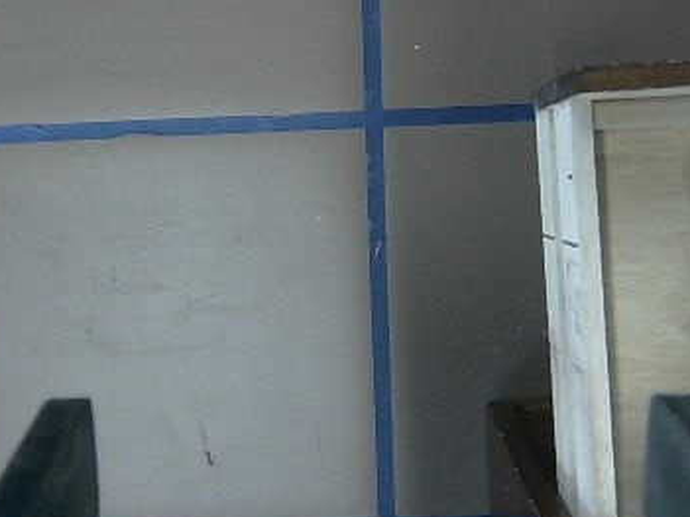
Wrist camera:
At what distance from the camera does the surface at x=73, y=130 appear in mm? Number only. 503
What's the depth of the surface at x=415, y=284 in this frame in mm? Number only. 520
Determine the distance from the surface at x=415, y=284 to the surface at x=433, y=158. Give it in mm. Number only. 71
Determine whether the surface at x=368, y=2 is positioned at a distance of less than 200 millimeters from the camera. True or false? false
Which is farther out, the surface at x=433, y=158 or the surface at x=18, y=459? surface at x=433, y=158
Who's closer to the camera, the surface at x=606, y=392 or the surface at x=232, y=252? surface at x=606, y=392
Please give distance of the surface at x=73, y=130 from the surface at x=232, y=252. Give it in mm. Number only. 112
